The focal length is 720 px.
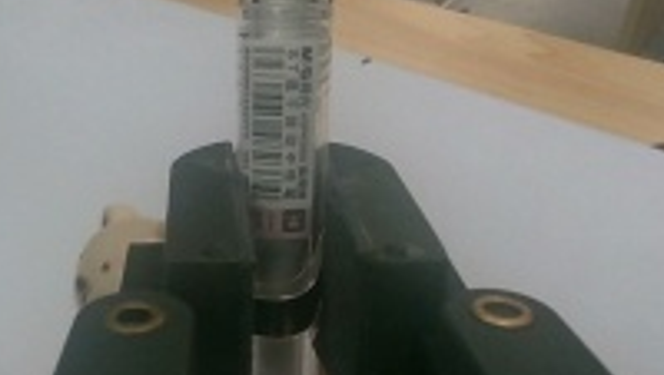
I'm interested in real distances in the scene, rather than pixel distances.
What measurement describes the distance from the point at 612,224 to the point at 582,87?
0.412 ft

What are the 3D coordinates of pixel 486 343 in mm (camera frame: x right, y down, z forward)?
(14, 15, 69)

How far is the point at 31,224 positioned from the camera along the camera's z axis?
11.08 inches

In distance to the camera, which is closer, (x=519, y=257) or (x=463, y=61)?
(x=519, y=257)

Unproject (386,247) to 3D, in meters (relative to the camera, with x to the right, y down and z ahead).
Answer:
(0.005, 0.006, 0.077)

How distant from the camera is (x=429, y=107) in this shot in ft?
1.132

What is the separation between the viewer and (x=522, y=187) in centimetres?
30.4

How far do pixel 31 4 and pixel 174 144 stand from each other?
0.179 metres

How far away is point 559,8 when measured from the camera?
1.763 metres

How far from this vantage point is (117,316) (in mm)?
66

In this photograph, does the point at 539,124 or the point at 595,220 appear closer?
the point at 595,220

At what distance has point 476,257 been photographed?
273mm

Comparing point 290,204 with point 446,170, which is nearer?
point 290,204

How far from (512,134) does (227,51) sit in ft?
0.493

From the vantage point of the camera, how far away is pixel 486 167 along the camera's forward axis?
313 mm

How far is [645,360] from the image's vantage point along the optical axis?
0.242 m

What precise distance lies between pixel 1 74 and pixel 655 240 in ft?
1.031
